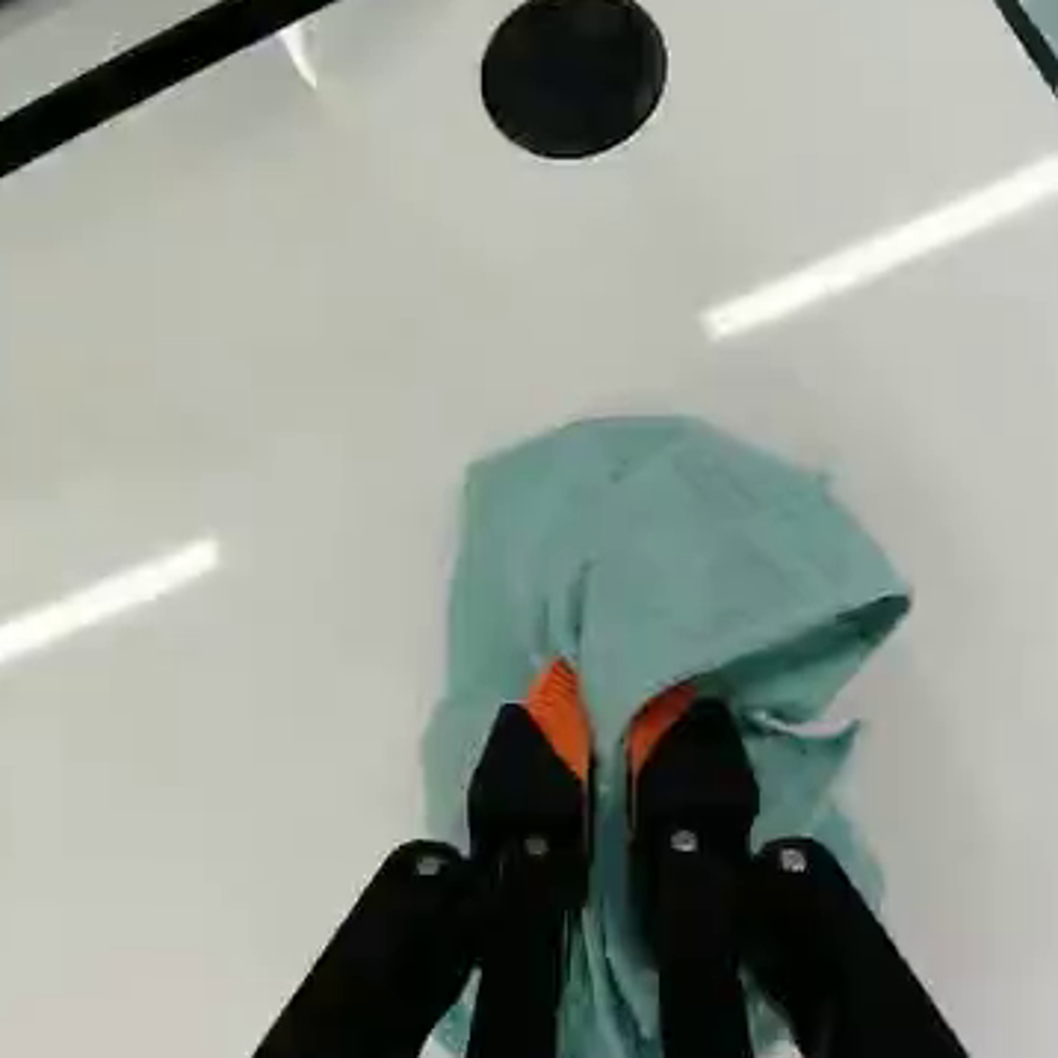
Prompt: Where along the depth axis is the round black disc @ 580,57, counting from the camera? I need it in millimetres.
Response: 340 mm

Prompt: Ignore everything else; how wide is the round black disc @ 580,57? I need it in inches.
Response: 3.5 in

